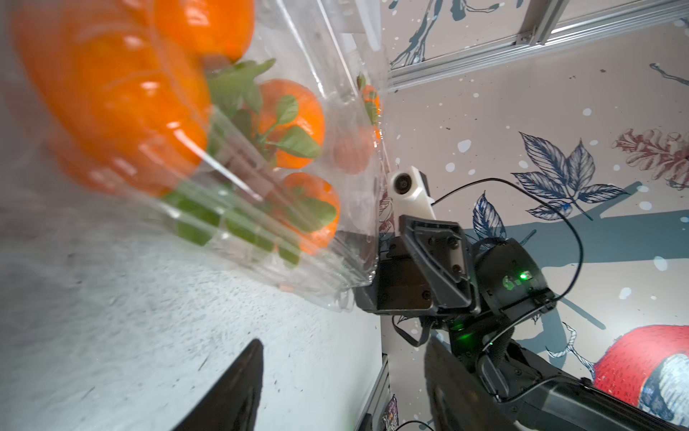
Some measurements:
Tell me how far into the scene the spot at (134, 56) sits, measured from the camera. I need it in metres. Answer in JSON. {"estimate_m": 0.068}
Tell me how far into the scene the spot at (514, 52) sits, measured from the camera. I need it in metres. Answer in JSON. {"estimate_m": 0.607}
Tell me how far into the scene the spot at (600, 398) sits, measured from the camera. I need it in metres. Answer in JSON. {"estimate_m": 0.243}
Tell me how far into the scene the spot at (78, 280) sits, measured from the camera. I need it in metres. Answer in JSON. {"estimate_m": 0.101}
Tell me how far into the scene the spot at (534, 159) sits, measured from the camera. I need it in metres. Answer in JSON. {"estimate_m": 0.558}
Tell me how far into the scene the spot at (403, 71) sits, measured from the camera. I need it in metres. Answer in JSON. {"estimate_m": 0.701}
